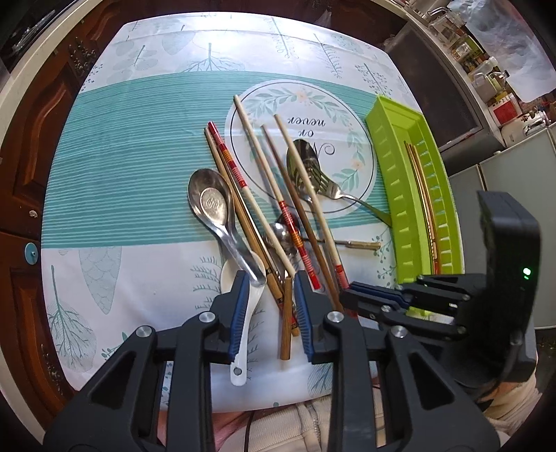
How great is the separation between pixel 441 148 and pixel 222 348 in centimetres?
83.6

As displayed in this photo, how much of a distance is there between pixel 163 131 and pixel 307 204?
0.589 feet

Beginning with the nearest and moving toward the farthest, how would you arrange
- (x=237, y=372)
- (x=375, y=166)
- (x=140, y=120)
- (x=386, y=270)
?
(x=237, y=372) → (x=140, y=120) → (x=386, y=270) → (x=375, y=166)

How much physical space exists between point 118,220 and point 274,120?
207mm

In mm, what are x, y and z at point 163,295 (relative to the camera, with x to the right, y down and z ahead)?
(-101, 71, 171)

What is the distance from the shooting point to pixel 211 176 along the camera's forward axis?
197mm

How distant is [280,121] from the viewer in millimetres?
237

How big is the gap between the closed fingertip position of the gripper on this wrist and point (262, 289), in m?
0.067

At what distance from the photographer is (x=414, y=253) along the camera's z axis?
20.5 centimetres

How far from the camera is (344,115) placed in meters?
0.272

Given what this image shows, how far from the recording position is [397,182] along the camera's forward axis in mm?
233

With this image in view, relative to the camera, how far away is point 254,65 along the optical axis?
25.7cm

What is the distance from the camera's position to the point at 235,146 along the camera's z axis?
0.220 m

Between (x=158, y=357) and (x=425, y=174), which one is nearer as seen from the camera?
(x=158, y=357)

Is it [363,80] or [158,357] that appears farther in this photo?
[363,80]

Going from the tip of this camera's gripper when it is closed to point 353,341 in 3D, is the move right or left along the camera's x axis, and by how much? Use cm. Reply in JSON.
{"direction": "right", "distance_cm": 2.8}

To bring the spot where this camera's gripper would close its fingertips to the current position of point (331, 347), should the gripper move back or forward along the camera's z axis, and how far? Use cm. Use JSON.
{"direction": "back", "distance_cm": 6.7}

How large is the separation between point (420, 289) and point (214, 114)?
274 mm

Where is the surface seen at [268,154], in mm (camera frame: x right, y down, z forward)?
(-4, -70, 228)

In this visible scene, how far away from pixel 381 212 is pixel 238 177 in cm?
17.9

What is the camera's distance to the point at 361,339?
62 millimetres

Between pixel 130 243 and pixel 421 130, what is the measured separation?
439 mm

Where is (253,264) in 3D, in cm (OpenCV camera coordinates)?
(-1.7, 4.0, 18.6)

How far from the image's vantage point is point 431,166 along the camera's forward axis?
0.875 ft

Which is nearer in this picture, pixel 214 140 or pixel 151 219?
pixel 151 219

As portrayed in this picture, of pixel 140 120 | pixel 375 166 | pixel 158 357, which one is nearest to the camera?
pixel 158 357

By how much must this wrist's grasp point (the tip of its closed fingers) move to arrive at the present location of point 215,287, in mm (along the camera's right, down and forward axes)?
(-52, 29, 55)
